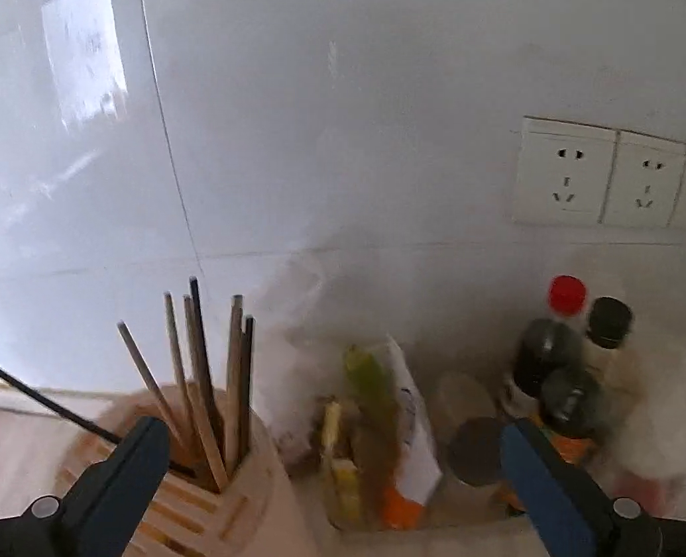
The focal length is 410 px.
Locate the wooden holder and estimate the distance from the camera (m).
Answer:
(232, 537), 0.151 m

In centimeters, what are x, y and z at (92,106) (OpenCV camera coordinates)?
(-17.8, -12.7, 23.3)

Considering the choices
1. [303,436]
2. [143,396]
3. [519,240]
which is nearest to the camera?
[143,396]

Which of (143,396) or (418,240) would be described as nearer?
(143,396)

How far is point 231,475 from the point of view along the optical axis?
0.189 m

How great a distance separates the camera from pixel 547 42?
0.695 ft

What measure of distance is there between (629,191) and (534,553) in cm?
32.9

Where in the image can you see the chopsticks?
(205, 378)

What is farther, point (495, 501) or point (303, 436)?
point (303, 436)

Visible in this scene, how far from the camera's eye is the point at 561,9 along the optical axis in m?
0.197

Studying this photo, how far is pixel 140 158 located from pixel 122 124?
30 millimetres

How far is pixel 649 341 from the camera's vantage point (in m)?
0.265

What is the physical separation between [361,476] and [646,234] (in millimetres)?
316

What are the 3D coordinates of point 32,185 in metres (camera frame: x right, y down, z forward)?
(-0.259, -0.083, 0.263)

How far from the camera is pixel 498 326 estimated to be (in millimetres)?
341

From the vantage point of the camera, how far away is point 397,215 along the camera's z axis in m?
0.287

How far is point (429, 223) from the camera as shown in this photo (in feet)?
0.951

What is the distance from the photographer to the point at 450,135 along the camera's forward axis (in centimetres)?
25.3

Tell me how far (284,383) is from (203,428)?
15.8 cm
